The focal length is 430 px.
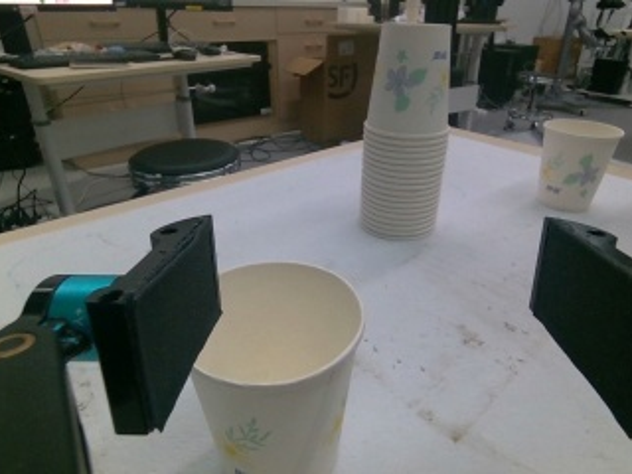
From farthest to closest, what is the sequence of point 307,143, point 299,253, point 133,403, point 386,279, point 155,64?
point 307,143 > point 155,64 > point 299,253 > point 386,279 > point 133,403

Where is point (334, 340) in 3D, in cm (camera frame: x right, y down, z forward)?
(0.8, 4.4, 18.1)

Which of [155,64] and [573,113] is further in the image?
[573,113]

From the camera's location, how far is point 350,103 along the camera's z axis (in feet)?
8.745

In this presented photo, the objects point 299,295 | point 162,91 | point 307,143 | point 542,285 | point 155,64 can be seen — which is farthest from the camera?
point 307,143

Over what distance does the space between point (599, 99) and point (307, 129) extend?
3003 millimetres

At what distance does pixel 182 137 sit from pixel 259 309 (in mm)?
1946

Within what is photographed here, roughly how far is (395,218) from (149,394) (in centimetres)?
31.4

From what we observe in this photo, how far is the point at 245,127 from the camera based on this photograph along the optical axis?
283.9 cm

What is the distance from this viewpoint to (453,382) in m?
0.234

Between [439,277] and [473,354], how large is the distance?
8.2 cm

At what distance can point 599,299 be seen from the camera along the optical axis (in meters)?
0.078

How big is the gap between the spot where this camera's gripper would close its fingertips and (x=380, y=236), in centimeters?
27.2

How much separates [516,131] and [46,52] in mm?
2728

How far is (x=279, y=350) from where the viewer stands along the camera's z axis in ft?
0.640

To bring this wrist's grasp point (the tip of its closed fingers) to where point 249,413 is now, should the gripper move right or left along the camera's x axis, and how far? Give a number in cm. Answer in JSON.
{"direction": "left", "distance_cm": 3.7}

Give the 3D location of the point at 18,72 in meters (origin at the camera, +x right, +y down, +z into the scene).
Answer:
(-0.837, -0.466, 1.245)

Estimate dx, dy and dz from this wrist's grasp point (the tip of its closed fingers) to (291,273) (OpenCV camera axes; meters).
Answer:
(-0.026, 0.009, 0.075)

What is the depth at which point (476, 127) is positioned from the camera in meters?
3.028

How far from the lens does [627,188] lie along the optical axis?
19.36 inches

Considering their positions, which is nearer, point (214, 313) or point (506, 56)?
point (214, 313)

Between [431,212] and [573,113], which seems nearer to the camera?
[431,212]

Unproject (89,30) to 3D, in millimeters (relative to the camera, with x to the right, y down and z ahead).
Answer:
(-1090, -998, 2114)

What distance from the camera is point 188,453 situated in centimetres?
20.0

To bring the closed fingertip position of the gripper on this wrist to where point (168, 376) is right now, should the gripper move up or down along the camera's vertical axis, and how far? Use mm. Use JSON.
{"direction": "down", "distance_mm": 18}

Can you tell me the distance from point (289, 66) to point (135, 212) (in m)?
2.565

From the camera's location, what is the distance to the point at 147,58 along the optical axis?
149.2 centimetres
